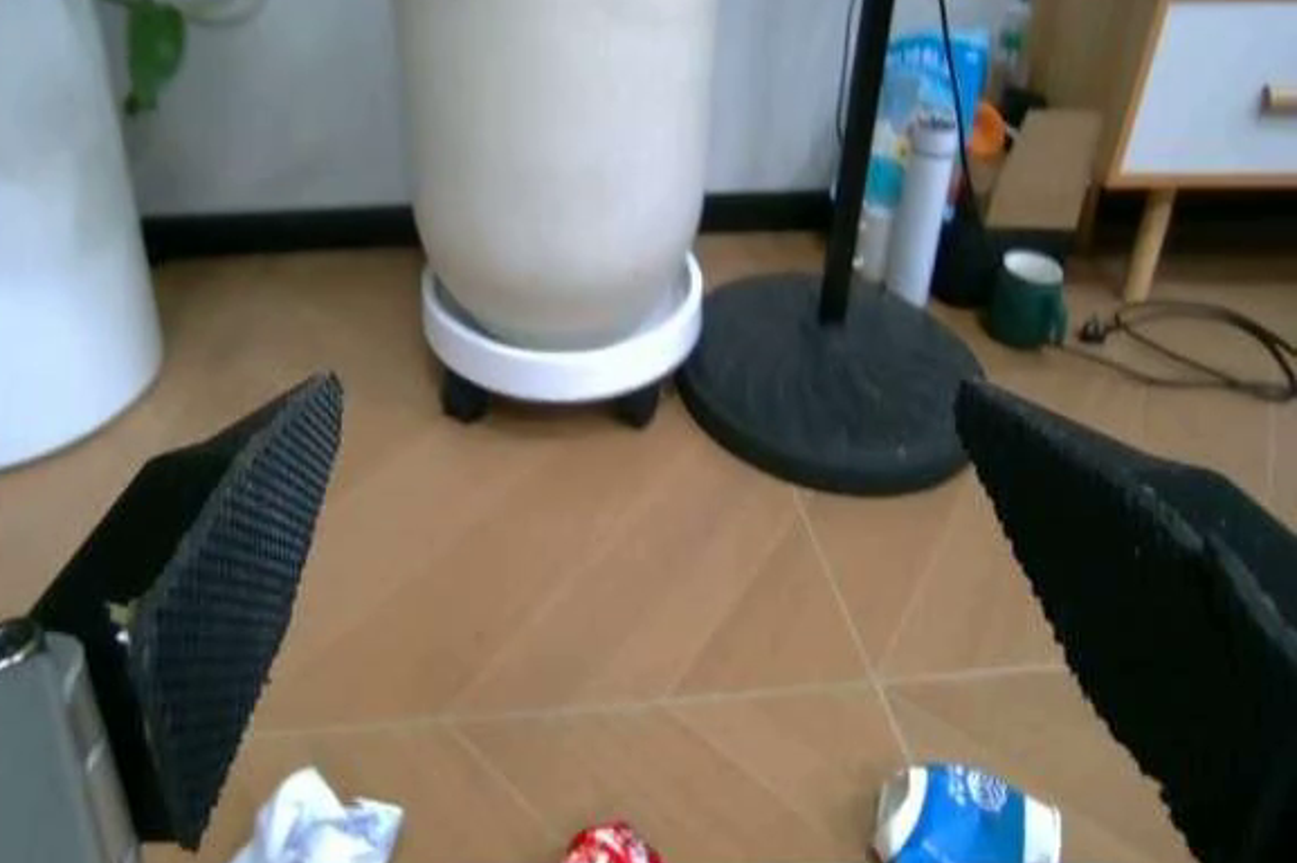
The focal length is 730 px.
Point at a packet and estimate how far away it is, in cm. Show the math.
Position in the image: (965, 821)
Opposite edges: (875, 816), (1059, 816)
Span in the image = 1059 - 875 = 184 px
Physical span: about 13.4 cm
Depth = focal length * physical span / span in the image = 730 * 13.4 / 184 = 53.2 cm
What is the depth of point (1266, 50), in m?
0.990
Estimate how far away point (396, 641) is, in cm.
69.6
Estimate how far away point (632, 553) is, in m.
0.776
